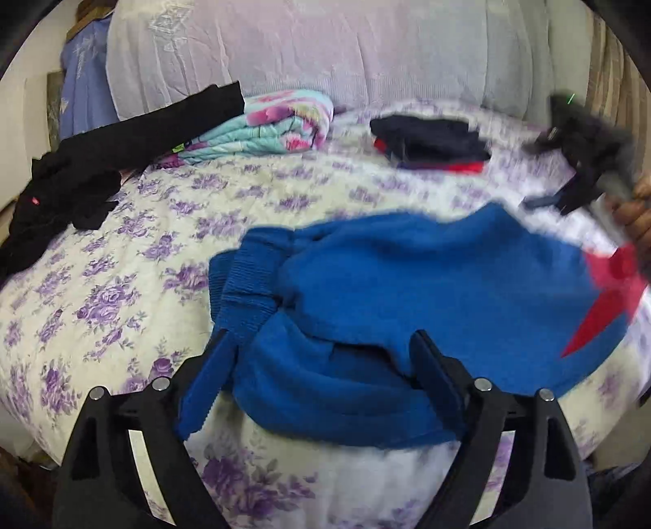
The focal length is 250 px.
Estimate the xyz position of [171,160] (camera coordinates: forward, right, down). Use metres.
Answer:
(0.487, -0.365, -0.259)

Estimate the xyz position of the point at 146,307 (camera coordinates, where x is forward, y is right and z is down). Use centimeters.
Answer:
(16.2, -13.9, 3.1)

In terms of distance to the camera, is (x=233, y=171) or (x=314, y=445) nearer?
(x=314, y=445)

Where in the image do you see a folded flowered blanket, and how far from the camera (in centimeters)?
(276, 125), 46.0 centimeters

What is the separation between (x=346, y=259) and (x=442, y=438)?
11.7cm

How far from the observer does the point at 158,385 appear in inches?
2.50

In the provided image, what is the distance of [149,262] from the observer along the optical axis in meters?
0.21

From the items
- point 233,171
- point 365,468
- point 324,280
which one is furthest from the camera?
point 233,171

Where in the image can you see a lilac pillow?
(325, 49)

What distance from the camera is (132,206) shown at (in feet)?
1.07

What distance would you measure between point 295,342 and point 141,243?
0.794 feet

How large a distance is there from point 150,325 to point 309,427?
13.3cm

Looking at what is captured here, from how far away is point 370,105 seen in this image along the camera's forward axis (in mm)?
754

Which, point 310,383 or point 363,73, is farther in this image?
point 363,73

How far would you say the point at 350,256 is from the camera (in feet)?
0.50

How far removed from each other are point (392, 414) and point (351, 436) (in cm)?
2.1

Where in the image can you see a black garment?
[81, 171]

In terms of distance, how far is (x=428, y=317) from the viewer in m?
0.14

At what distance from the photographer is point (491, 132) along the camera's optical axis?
2.067 ft

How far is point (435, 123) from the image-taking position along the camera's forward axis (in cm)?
46.9

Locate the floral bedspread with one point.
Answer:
(122, 264)
